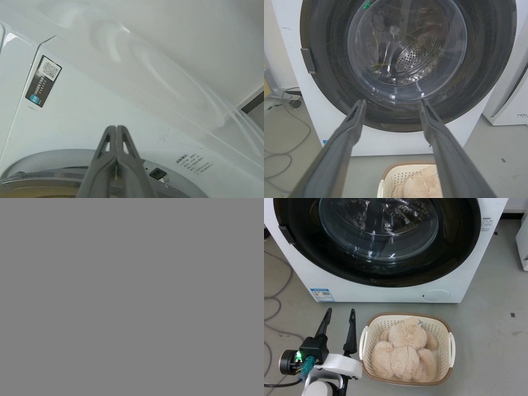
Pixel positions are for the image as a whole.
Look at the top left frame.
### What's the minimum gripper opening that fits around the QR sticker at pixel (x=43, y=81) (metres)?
0.026 metres

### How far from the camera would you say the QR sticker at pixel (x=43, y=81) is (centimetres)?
21.7 centimetres

